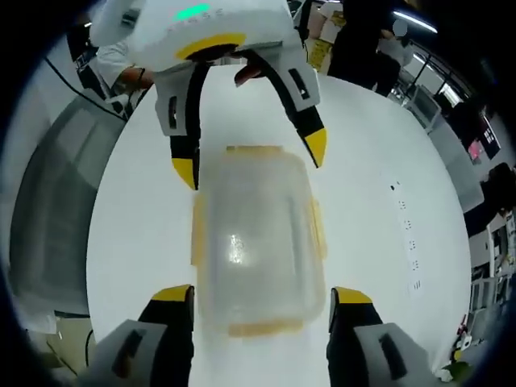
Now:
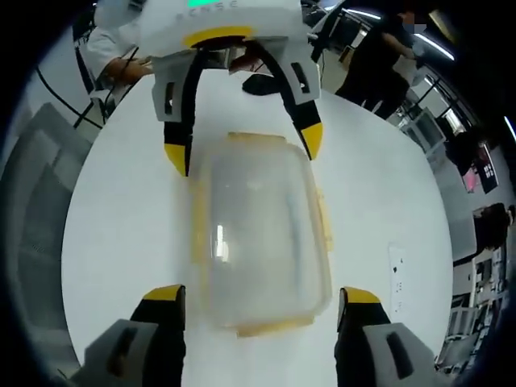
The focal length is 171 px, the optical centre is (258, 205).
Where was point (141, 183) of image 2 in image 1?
hidden
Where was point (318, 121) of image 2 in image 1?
moved
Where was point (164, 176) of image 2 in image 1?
hidden
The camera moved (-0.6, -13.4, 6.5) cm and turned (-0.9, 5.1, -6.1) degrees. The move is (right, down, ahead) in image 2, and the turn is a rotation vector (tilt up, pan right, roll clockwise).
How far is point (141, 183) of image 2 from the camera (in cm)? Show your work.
Same point in image 1: hidden, so can't triangulate
Depth ≈ 19.6 cm
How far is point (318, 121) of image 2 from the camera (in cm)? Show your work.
Same point in image 1: it moved, so can't triangulate
Depth ≈ 12.4 cm
